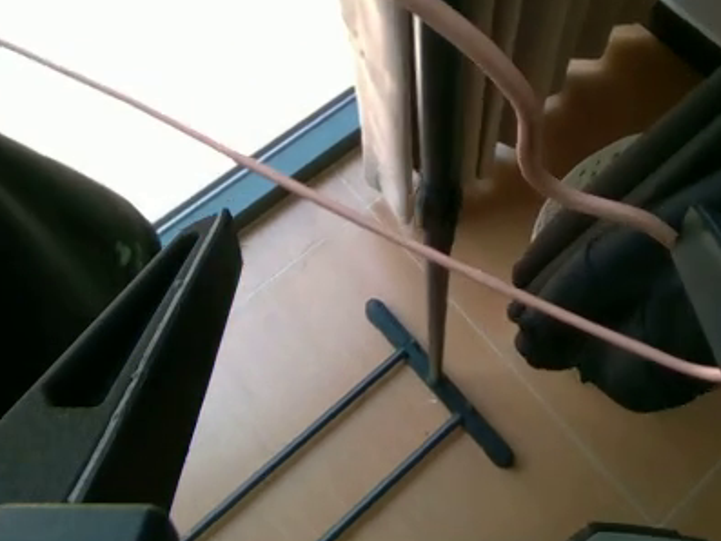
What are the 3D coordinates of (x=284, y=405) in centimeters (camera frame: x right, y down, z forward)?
(-14.9, 26.7, 118.5)

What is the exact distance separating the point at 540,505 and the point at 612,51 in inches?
42.82

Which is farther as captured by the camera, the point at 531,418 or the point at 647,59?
the point at 647,59

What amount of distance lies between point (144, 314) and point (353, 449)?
1.035 metres

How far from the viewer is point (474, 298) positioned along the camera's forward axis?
1224mm

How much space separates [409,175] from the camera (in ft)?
3.653

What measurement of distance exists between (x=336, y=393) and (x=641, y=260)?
836 mm

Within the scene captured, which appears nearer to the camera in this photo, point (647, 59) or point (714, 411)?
point (714, 411)

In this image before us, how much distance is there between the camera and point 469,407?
1.115 metres

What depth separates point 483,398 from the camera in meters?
1.140

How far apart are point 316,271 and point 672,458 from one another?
31.37 inches

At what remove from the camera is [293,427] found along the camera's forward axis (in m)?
1.167

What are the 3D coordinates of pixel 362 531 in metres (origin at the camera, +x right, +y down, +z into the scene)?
(0.004, 0.474, 1.082)

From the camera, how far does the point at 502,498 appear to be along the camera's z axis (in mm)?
1067

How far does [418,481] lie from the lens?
1098 millimetres

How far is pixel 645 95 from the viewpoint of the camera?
1355 millimetres

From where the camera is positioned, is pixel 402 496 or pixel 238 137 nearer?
pixel 402 496

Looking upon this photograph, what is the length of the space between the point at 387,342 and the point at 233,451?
1.186 feet

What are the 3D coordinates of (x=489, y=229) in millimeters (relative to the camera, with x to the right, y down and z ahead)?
(283, -89, 1282)

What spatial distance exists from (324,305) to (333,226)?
0.618ft

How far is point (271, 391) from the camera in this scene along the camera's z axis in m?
1.199
